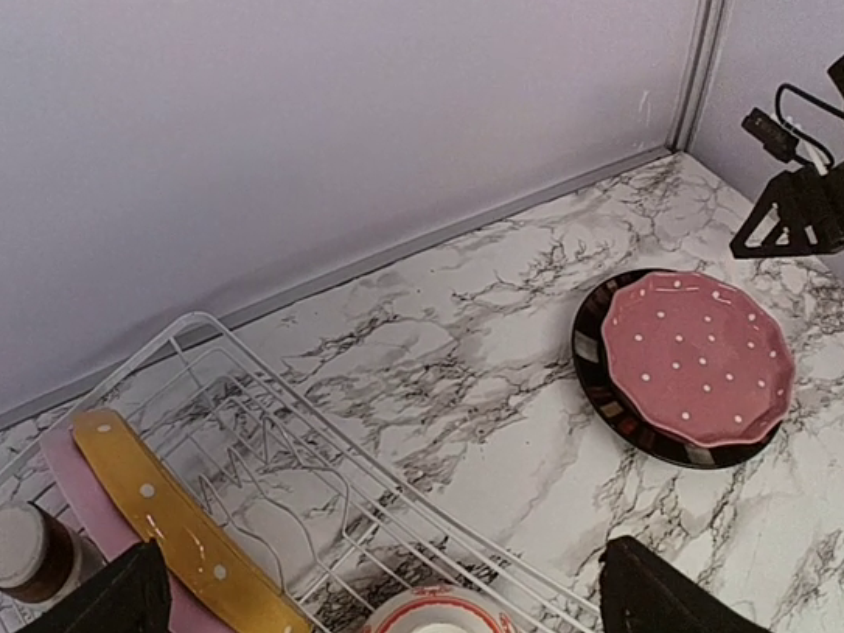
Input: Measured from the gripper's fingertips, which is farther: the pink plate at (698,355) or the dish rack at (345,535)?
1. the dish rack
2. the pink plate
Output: 2
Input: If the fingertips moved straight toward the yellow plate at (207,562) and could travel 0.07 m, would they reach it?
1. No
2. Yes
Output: 1
